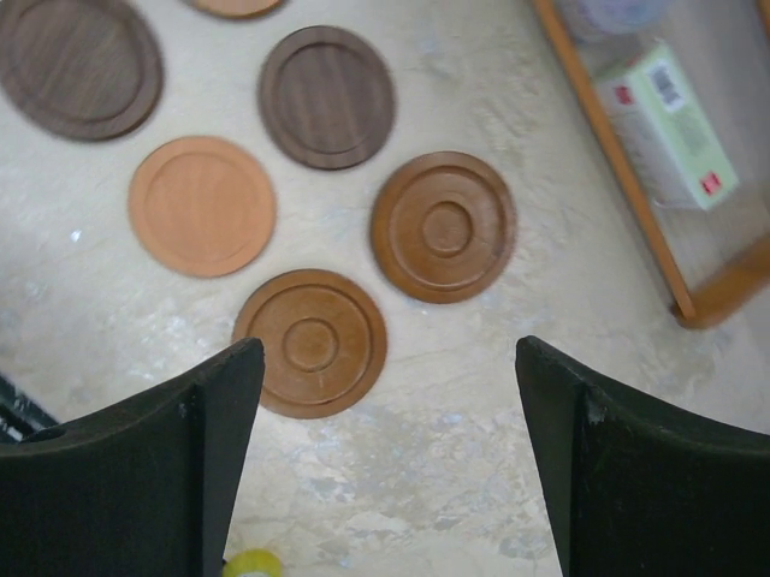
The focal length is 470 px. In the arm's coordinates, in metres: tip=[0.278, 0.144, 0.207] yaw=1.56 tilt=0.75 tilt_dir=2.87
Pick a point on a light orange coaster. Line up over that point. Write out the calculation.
Light orange coaster: at (201, 198)
Spot straight below the gripper: (329, 271)
Offset right in the picture ≈ -0.082 m
Offset up in the picture ≈ 0.051 m
Picture right, in the arm's axes = (cos(yaw), sin(yaw)) = (cos(1.56), sin(1.56)) = (0.011, 1.000)
Picture up, in the arm's axes = (-sin(yaw), cos(yaw)) = (-1.000, 0.011)
Move = offset right × picture right + offset up × picture up = -0.082 × (0.011, 1.000) + 0.051 × (-1.000, 0.011) = (-0.052, -0.081) m
New position = tip + move = (0.278, 0.144) + (-0.052, -0.081) = (0.226, 0.063) m
Distance to move = √((-0.052)² + (-0.081)²) = 0.096 m
Lined up already (within 0.02 m)? 0.096 ≥ 0.02, so no
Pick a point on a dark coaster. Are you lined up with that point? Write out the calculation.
Dark coaster: at (327, 105)
Spot straight below the gripper: (329, 271)
Offset right in the picture ≈ 0.002 m
Offset up in the picture ≈ 0.111 m
Picture right, in the arm's axes = (cos(yaw), sin(yaw)) = (cos(1.56), sin(1.56)) = (0.011, 1.000)
Picture up, in the arm's axes = (-sin(yaw), cos(yaw)) = (-1.000, 0.011)
Move = offset right × picture right + offset up × picture up = 0.002 × (0.011, 1.000) + 0.111 × (-1.000, 0.011) = (-0.111, 0.003) m
New position = tip + move = (0.278, 0.144) + (-0.111, 0.003) = (0.167, 0.147) m
Distance to move = √((-0.111)² + 0.003²) = 0.111 m
Lined up (within 0.02 m)? 0.111 ≥ 0.02, so no
